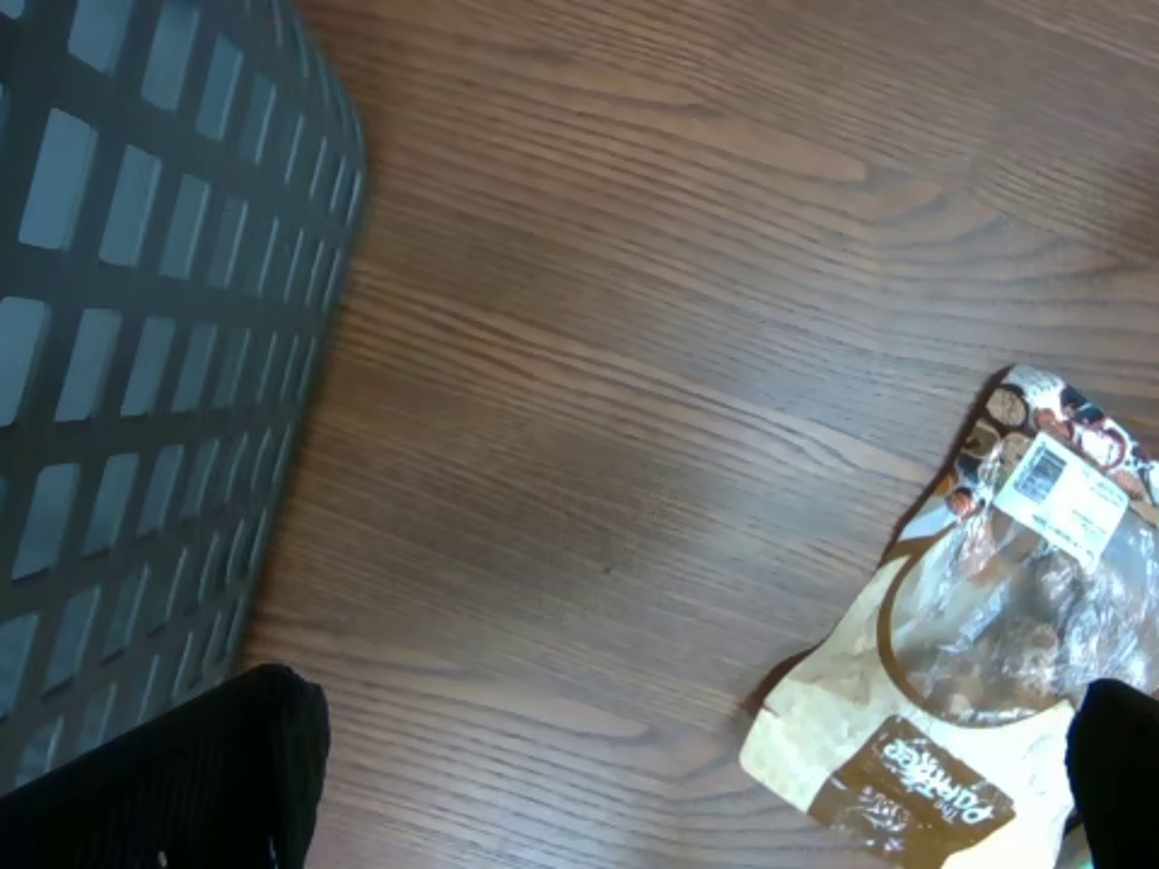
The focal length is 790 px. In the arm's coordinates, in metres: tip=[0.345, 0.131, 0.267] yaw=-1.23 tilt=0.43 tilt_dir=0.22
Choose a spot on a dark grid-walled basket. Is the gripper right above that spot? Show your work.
Dark grid-walled basket: at (143, 167)
Where the gripper would land: (655, 490)
Offset right in the picture ≈ -0.121 m
Offset up in the picture ≈ 0.092 m
Picture right, in the arm's axes = (cos(yaw), sin(yaw)) = (cos(-1.23), sin(-1.23)) = (0.334, -0.942)
Picture up, in the arm's axes = (-sin(yaw), cos(yaw)) = (0.942, 0.334)
Move = offset right × picture right + offset up × picture up = -0.121 × (0.334, -0.942) + 0.092 × (0.942, 0.334) = (0.046, 0.145) m
Target = tip + move = (0.345, 0.131) + (0.046, 0.145) = (0.391, 0.276) m
Distance to move = √(0.046² + 0.145²) = 0.152 m
Lined up (within 0.02 m)? 0.152 ≥ 0.02, so no
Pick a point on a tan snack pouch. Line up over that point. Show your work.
Tan snack pouch: at (1078, 568)
Where the gripper would land: (655, 490)
Offset right in the picture ≈ 0.186 m
Offset up in the picture ≈ -0.029 m
Picture right, in the arm's axes = (cos(yaw), sin(yaw)) = (cos(-1.23), sin(-1.23)) = (0.334, -0.942)
Picture up, in the arm's axes = (-sin(yaw), cos(yaw)) = (0.942, 0.334)
Move = offset right × picture right + offset up × picture up = 0.186 × (0.334, -0.942) + (-0.029) × (0.942, 0.334) = (0.035, -0.185) m
Target = tip + move = (0.345, 0.131) + (0.035, -0.185) = (0.380, -0.054) m
Distance to move = √(0.035² + (-0.185)²) = 0.188 m
Lined up to begin with (within 0.02 m)? 0.188 ≥ 0.02, so no
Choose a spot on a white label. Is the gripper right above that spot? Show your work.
White label: at (1061, 498)
Where the gripper would land: (655, 490)
Offset right in the picture ≈ 0.180 m
Offset up in the picture ≈ 0.002 m
Picture right, in the arm's axes = (cos(yaw), sin(yaw)) = (cos(-1.23), sin(-1.23)) = (0.334, -0.942)
Picture up, in the arm's axes = (-sin(yaw), cos(yaw)) = (0.942, 0.334)
Move = offset right × picture right + offset up × picture up = 0.180 × (0.334, -0.942) + 0.002 × (0.942, 0.334) = (0.062, -0.169) m
Target = tip + move = (0.345, 0.131) + (0.062, -0.169) = (0.407, -0.038) m
Distance to move = √(0.062² + (-0.169)²) = 0.180 m
Lined up (within 0.02 m)? 0.180 ≥ 0.02, so no
